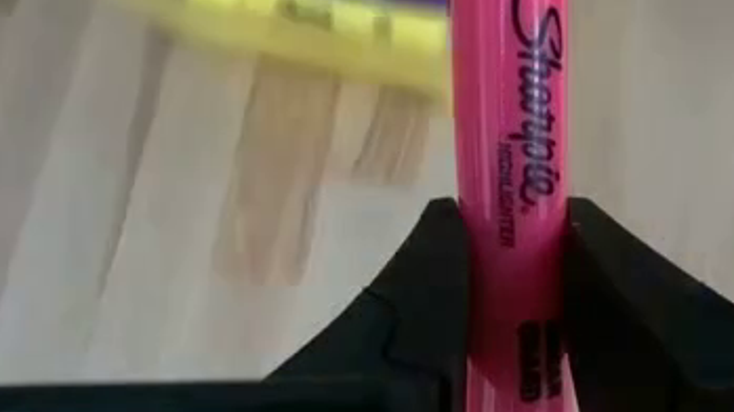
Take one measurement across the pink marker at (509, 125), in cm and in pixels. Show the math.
Physical size: about 1.5 cm
Edge pixels: (456, 126), (563, 125)
Size in pixels = sqrt((563 - 456)^2 + (126 - 125)^2) = 107 px
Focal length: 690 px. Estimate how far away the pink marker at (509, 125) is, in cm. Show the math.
Distance from the camera = focal length * physical size / size in pixels = 690 * 1.5 / 107 = 9.7 cm
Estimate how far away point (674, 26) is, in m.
0.32
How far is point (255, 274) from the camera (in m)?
0.29
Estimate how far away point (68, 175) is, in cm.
31.2
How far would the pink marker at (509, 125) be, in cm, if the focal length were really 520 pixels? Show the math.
Distance from the camera = focal length * physical size / size in pixels = 520 * 1.5 / 107 = 7.3 cm
